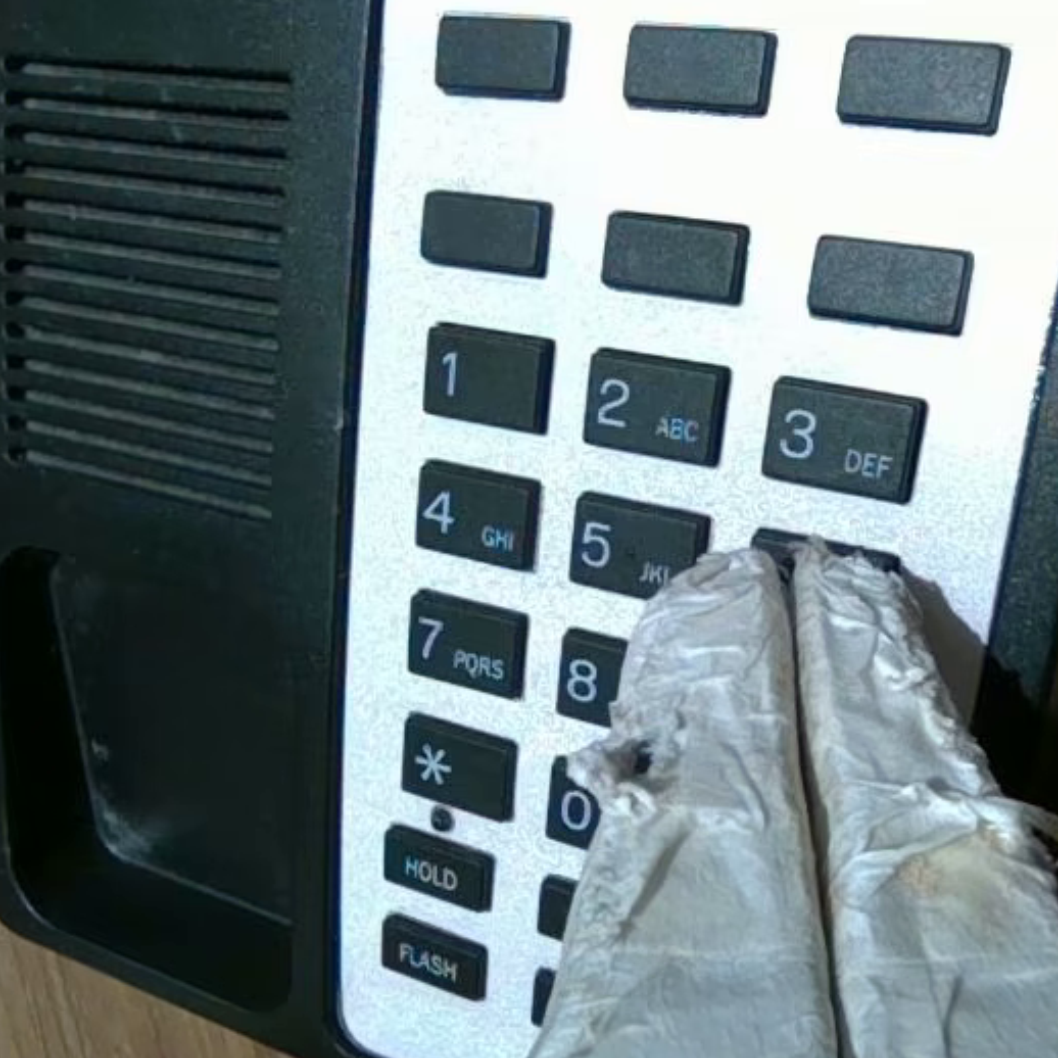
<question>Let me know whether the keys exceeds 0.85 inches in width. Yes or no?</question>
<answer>No</answer>
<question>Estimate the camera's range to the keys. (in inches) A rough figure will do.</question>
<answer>5 inches</answer>
